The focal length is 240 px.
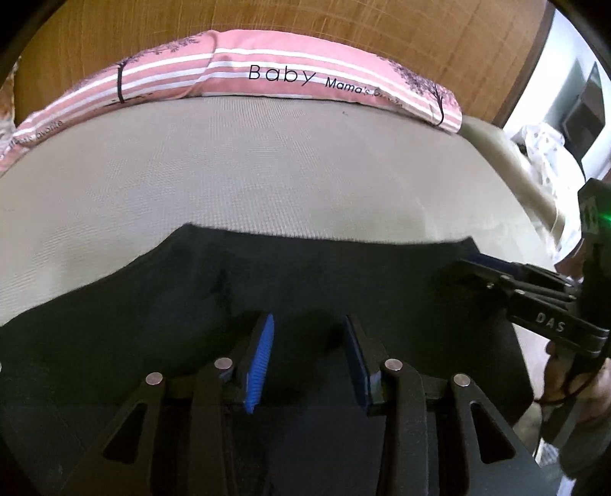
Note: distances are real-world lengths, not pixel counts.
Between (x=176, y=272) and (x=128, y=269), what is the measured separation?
0.04 m

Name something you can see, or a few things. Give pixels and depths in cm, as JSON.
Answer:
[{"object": "dark pants", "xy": [305, 275], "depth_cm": 15.0}]

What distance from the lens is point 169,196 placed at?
163 millimetres

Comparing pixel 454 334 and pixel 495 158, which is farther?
pixel 495 158

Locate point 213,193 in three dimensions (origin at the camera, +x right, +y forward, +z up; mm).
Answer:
(-75, 175, 52)

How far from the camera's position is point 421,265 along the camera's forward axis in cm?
17.9

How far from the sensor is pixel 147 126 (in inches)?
7.97

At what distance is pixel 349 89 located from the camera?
299 mm

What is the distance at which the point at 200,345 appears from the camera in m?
0.11

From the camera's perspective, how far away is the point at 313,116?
28.0 centimetres

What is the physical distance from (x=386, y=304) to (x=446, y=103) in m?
0.51

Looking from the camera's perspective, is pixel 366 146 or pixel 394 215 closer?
pixel 394 215

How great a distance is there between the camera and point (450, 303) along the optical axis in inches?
6.55

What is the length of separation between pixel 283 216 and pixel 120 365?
0.16m

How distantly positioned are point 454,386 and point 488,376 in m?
0.14

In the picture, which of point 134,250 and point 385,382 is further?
point 134,250

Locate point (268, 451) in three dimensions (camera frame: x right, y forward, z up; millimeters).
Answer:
(-20, 93, -104)

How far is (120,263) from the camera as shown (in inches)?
4.96
